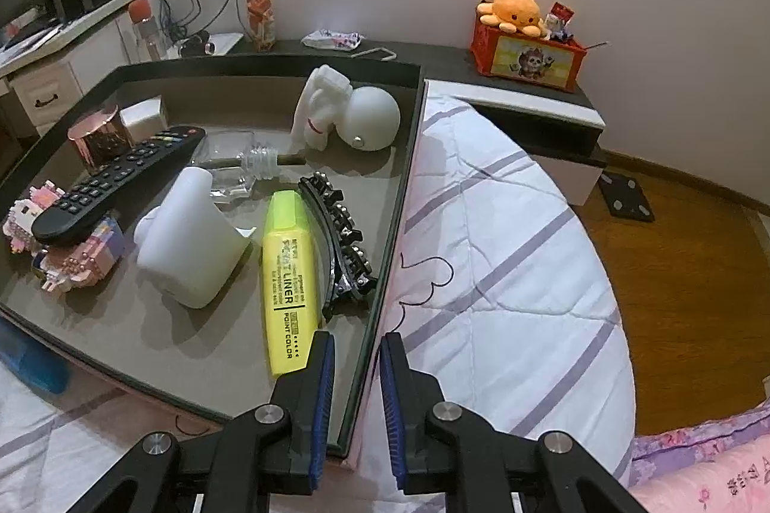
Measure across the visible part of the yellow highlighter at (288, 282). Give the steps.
Physical size ≈ 2.5 cm
Edges: (263, 284), (315, 280)
Apparent size = √((315 - 263)² + (284 - 280)²) = 52 px
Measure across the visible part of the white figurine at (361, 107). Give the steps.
Physical size ≈ 6.5 cm
Edges: (296, 107), (398, 107)
Apparent size = 398 - 296 = 102 px
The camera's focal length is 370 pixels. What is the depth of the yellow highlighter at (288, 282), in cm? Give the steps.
Depth = focal length · physical size / apparent size = 370 · 2.5 / 52 = 17.8 cm
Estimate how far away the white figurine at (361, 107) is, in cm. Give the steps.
Depth = focal length · physical size / apparent size = 370 · 6.5 / 102 = 23.6 cm
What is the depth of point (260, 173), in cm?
21.7
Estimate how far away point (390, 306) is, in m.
0.18
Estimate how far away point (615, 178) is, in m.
1.27
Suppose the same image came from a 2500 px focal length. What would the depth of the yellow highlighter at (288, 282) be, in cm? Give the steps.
Depth = focal length · physical size / apparent size = 2500 · 2.5 / 52 = 120.2 cm
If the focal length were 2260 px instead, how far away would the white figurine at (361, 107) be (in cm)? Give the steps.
Depth = focal length · physical size / apparent size = 2260 · 6.5 / 102 = 144.0 cm
